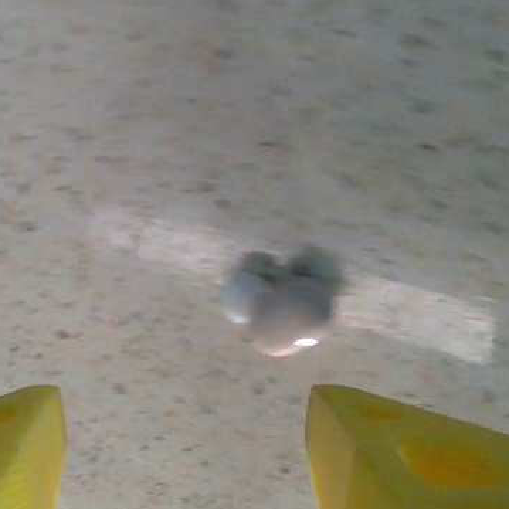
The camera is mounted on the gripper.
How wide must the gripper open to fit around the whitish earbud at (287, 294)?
Approx. 0.028 metres

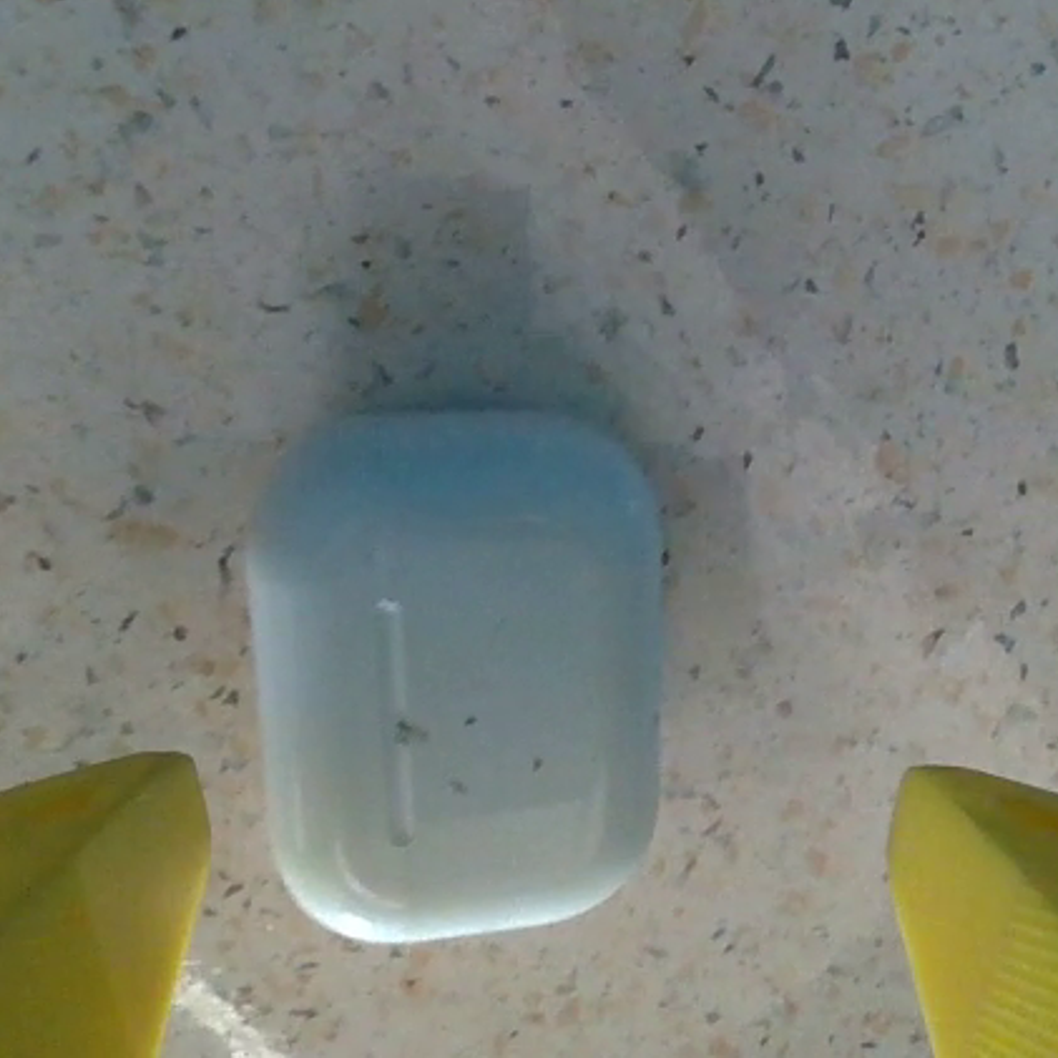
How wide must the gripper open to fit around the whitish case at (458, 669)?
Approx. 0.044 metres

